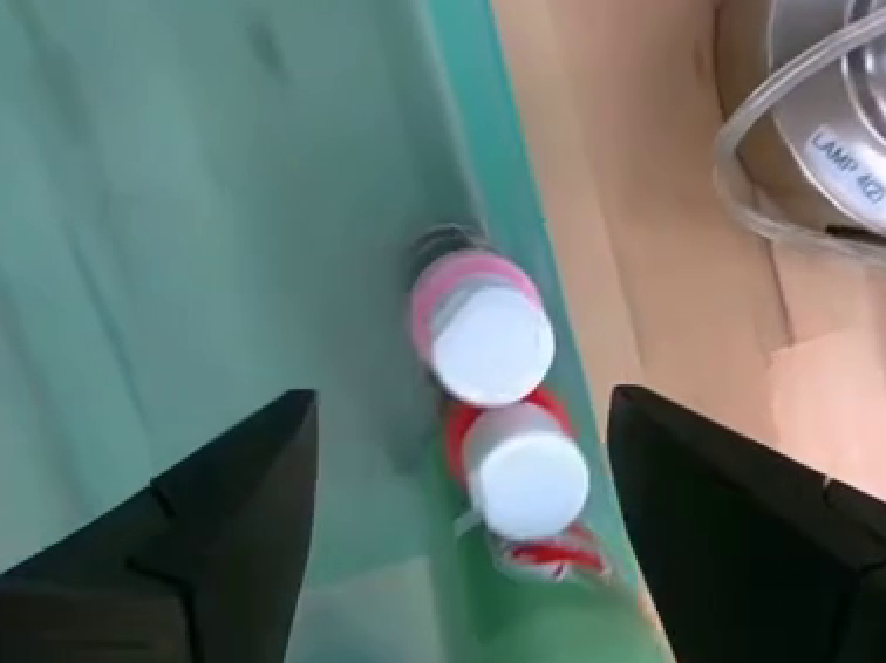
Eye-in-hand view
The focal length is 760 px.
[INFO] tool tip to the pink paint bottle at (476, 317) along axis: 6 centimeters
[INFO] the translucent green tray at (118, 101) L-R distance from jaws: Left: 11 centimeters
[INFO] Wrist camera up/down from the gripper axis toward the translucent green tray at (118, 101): Up
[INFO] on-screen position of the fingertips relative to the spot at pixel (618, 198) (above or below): Below
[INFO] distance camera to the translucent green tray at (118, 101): 25 centimeters
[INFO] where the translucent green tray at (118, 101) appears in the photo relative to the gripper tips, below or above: Above
